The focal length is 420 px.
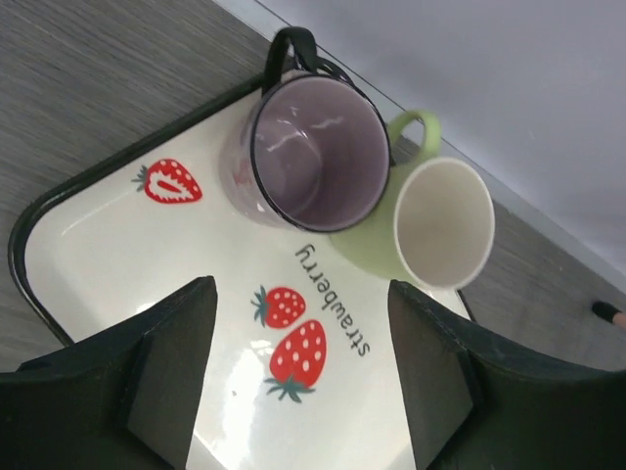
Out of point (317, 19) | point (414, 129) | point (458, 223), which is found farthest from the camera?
point (414, 129)

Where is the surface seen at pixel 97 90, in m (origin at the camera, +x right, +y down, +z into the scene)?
(-0.137, -0.092, 0.266)

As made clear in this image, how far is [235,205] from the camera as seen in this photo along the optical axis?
0.30m

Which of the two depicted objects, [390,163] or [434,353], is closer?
[434,353]

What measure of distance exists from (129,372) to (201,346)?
5.4 cm

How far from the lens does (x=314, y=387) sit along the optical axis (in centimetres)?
33.7

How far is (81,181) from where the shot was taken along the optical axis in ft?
0.82

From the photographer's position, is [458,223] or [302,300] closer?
[458,223]

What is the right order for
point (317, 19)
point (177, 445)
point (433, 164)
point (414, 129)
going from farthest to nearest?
point (414, 129)
point (317, 19)
point (433, 164)
point (177, 445)

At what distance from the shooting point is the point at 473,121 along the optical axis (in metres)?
0.36

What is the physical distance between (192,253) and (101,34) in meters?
0.15

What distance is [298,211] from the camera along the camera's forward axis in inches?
12.37

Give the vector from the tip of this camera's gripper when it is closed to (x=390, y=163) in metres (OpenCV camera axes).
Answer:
(0.053, -0.064, 0.115)

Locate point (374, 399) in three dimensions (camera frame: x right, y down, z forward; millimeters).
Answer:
(52, 140, 362)

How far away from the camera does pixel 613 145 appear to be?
1.043 ft

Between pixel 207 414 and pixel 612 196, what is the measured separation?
395mm

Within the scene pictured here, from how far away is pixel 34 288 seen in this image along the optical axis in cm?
24.4

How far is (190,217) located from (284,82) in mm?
118

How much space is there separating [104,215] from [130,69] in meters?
0.10

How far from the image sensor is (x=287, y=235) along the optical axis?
323 mm

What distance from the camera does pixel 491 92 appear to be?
317mm

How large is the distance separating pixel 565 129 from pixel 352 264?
7.64 inches

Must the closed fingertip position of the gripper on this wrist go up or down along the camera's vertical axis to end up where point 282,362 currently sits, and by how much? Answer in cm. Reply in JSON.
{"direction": "down", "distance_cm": 7.9}

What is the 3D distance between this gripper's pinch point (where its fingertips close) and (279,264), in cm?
17.2

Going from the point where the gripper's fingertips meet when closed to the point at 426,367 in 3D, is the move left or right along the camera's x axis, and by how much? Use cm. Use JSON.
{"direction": "right", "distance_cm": 3.3}

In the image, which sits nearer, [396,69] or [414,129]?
[396,69]

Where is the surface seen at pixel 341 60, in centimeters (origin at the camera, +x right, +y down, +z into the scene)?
(2.4, -14.5, 35.0)
